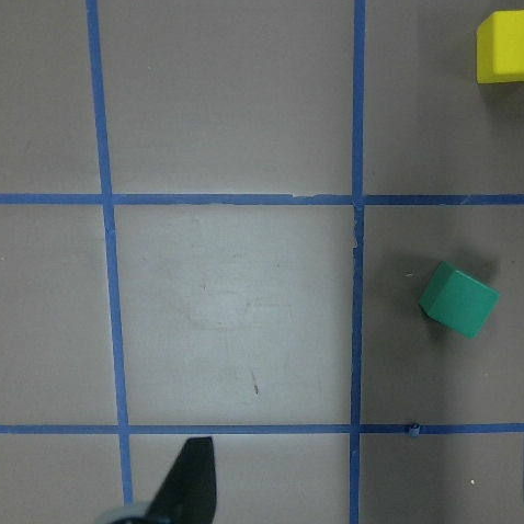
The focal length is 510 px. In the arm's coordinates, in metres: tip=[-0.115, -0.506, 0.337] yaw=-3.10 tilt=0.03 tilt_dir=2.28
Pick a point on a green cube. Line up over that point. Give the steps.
Green cube: at (456, 299)
Spot straight below the gripper: (334, 273)
Offset right in the image ≈ 0.107 m
Offset up in the image ≈ -0.018 m
Image right, in the arm's axes = (cos(yaw), sin(yaw)) = (cos(-3.10), sin(-3.10)) = (-0.999, -0.042)
Image up, in the arm's axes = (-sin(yaw), cos(yaw)) = (0.042, -0.999)
Move = offset right · image right + offset up · image up = 0.107 · (-0.999, -0.042) + (-0.018) · (0.042, -0.999) = (-0.108, 0.013) m
New position = tip + move = (-0.115, -0.506) + (-0.108, 0.013) = (-0.223, -0.493) m
Length of the move = √((-0.108)² + 0.013²) = 0.109 m
Lined up before moving (within 0.02 m)? 0.109 ≥ 0.02, so no
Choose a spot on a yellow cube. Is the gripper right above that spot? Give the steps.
Yellow cube: at (514, 38)
Spot straight below the gripper: (334, 273)
Offset right in the image ≈ 0.150 m
Offset up in the image ≈ 0.200 m
Image right, in the arm's axes = (cos(yaw), sin(yaw)) = (cos(-3.10), sin(-3.10)) = (-0.999, -0.042)
Image up, in the arm's axes = (-sin(yaw), cos(yaw)) = (0.042, -0.999)
Move = offset right · image right + offset up · image up = 0.150 · (-0.999, -0.042) + 0.200 · (0.042, -0.999) = (-0.141, -0.206) m
New position = tip + move = (-0.115, -0.506) + (-0.141, -0.206) = (-0.256, -0.712) m
Length of the move = √((-0.141)² + (-0.206)²) = 0.250 m
Lined up (within 0.02 m)? 0.250 ≥ 0.02, so no
